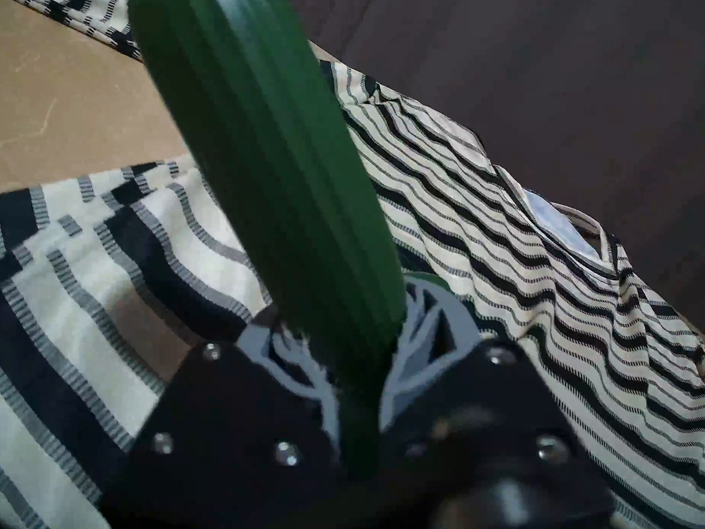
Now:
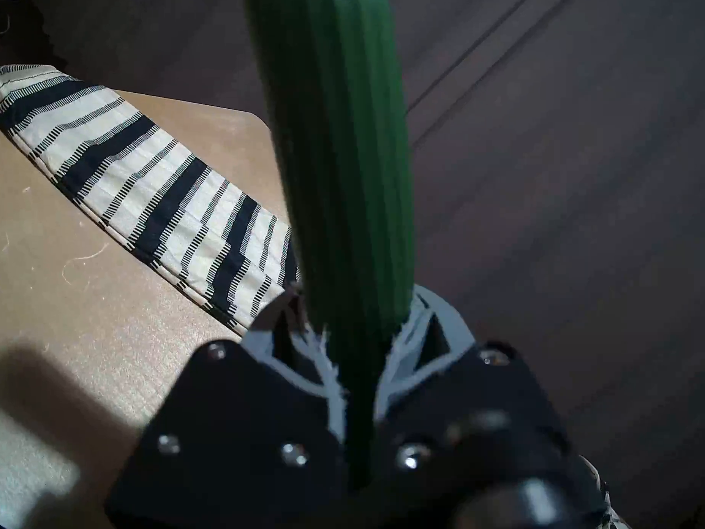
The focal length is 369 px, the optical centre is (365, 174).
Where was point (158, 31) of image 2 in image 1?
out of view
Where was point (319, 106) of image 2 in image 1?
moved
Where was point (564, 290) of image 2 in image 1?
[573, 88]
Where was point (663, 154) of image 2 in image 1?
out of view
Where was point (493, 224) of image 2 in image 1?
[483, 35]
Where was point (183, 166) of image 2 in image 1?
out of view
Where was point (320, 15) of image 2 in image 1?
moved
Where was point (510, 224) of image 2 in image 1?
[500, 31]
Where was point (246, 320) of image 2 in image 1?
[79, 16]
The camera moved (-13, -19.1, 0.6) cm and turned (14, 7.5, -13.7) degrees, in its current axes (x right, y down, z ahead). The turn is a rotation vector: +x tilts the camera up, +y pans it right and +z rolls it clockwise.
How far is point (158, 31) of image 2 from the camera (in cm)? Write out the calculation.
Same point in image 1: out of view, so can't triangulate
Depth ≈ 119.7 cm
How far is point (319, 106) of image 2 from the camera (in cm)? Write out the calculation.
Same point in image 1: it moved, so can't triangulate
Depth ≈ 6.8 cm
